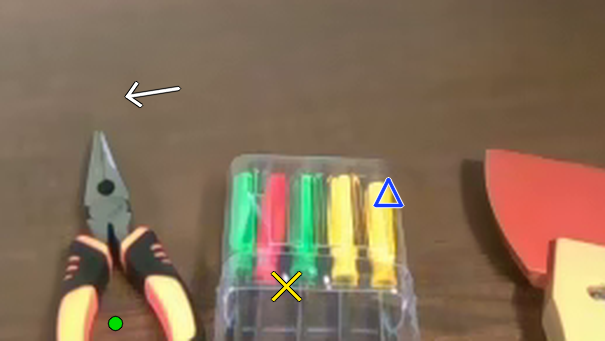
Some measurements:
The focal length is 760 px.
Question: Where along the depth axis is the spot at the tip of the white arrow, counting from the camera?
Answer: The depth is 39.8cm.

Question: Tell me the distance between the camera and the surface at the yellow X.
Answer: The camera is 29.8cm from the surface at the yellow X.

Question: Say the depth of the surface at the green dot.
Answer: Around 28.2cm.

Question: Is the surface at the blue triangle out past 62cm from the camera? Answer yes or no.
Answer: no

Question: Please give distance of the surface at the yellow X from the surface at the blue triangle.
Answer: roughly 6.6cm

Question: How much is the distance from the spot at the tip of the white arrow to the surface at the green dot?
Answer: Around 15.2cm, point to point.

